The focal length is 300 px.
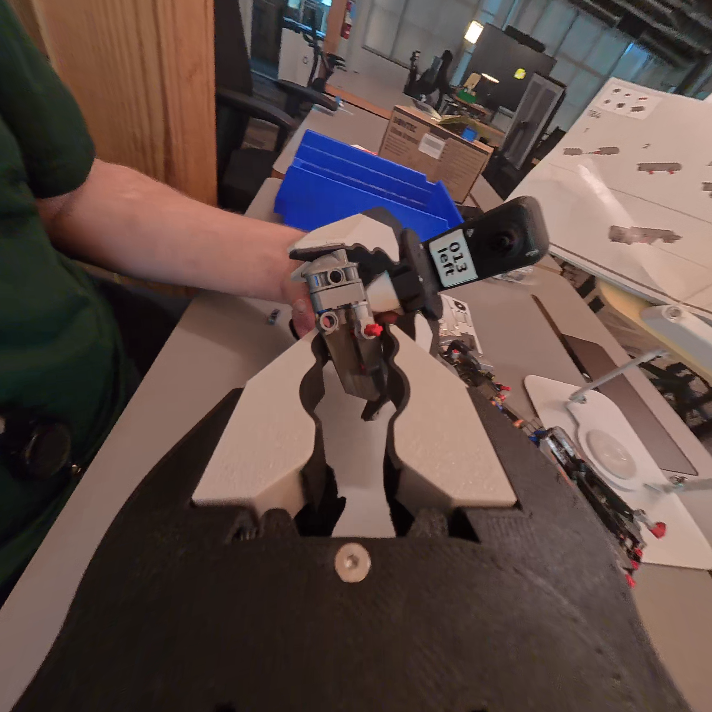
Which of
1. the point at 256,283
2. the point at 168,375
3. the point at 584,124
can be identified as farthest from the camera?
the point at 584,124

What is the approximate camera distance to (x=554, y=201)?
1.065 feet

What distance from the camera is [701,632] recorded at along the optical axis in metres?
0.266

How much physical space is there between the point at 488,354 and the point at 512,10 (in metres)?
7.427

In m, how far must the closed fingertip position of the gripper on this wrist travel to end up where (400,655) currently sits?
0.125

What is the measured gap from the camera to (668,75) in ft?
15.286

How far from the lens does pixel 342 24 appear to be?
3.518 m

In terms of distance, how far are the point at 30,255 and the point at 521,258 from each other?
326mm

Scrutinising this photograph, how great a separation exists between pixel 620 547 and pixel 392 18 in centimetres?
737.1

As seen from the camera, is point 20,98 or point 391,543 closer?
point 391,543

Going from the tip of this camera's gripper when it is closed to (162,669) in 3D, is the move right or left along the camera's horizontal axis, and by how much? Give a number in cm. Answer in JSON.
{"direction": "left", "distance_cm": 2.6}

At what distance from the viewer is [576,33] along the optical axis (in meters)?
4.819

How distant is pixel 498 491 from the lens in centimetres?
6.5

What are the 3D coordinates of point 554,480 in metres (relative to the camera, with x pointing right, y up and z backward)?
(0.045, -0.028, -0.067)

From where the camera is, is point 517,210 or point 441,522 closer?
point 441,522

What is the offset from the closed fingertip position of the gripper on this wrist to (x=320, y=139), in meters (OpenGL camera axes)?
(-0.067, 0.391, -0.408)

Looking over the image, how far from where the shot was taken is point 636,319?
283 millimetres

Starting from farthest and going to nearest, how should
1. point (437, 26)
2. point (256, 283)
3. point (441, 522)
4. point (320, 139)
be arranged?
point (437, 26) → point (320, 139) → point (256, 283) → point (441, 522)

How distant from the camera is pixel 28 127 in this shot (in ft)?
0.697

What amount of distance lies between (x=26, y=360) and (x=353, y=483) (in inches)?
9.32

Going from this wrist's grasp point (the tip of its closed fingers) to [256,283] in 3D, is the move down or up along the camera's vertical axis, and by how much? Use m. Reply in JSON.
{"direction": "up", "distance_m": 0.056}

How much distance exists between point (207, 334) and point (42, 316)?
5.00 inches

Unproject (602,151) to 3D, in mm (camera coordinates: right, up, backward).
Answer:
(264, 219, -321)

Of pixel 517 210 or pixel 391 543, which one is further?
pixel 517 210

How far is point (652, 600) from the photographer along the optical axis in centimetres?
27.2

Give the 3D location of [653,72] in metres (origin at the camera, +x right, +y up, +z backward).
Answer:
(4.702, 4.485, -4.720)

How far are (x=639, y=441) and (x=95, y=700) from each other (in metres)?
0.571
